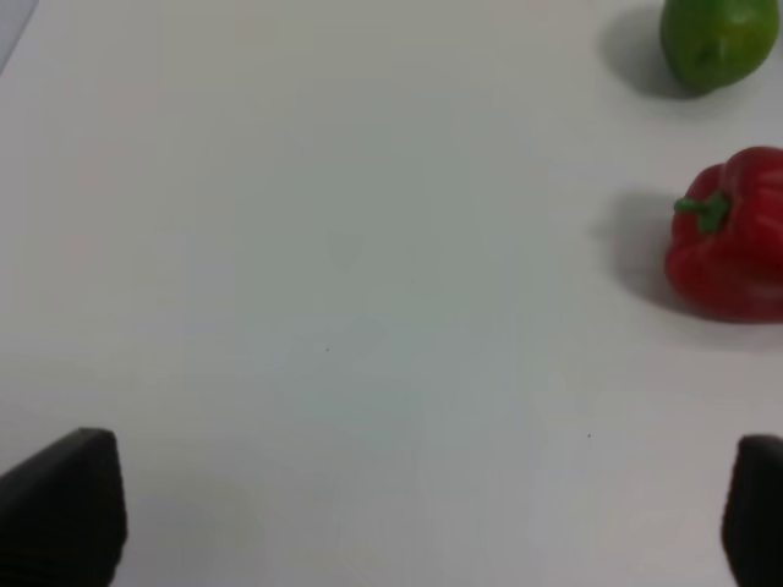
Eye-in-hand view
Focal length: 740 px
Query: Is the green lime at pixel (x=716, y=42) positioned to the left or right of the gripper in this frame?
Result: right
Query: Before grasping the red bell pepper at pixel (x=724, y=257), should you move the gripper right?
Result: Yep
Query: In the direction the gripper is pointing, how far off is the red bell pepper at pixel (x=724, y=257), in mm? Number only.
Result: 247
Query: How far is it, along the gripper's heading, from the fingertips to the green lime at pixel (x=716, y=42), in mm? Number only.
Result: 338
